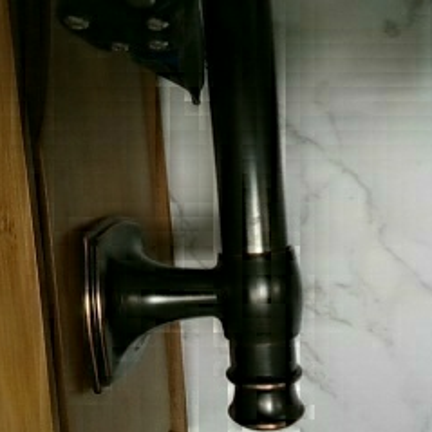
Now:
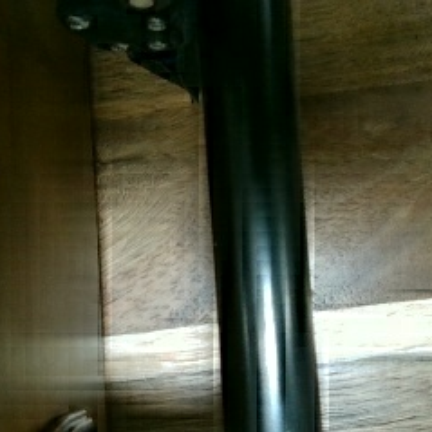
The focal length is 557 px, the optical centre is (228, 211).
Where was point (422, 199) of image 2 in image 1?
out of view
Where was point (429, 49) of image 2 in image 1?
out of view
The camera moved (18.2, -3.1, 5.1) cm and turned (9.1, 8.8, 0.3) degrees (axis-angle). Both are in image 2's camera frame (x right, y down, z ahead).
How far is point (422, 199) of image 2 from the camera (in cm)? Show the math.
Same point in image 1: out of view, so can't triangulate
Depth by eye ≈ 18.7 cm
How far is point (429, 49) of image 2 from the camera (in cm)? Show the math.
Same point in image 1: out of view, so can't triangulate
Depth by eye ≈ 18.9 cm
